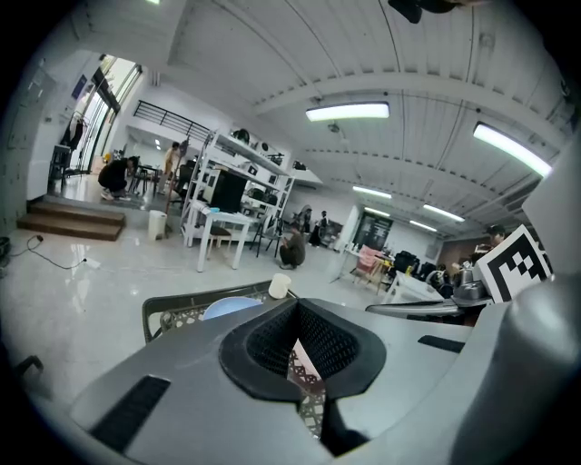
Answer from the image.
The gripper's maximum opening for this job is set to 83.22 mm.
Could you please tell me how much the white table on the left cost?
I'm sorry, but I can't tell the table's price from a photo.
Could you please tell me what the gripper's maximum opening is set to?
The gripper's maximum opening is set to 83.22 mm.
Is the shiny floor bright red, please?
No, it's pale.
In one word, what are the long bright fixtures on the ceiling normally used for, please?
Lighting
At what distance from the camera does the spot at pixel (x=277, y=289) appear in m? Just the number.
0.57
From the camera's point of view, is the spot at pixel (x=356, y=236) or the blue plate seen at (x=229, y=307) farther away?
spot at pixel (x=356, y=236)
Find the distance between the spot at pixel (x=336, y=172) and the camera. Give it in m. Just the number.
4.26
